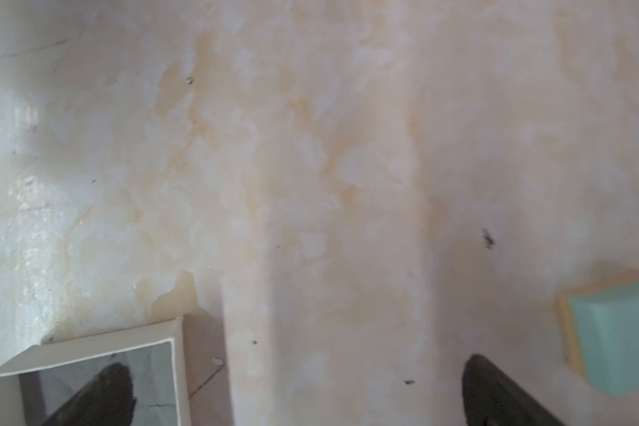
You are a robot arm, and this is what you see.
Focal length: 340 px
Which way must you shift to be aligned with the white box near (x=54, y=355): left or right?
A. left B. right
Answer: A
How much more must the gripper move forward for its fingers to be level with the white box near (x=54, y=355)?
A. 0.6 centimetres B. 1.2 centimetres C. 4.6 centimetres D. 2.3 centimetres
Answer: C
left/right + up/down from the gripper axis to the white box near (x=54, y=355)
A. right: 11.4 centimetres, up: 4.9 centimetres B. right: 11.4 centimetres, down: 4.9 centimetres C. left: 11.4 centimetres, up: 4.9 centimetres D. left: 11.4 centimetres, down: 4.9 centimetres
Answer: D
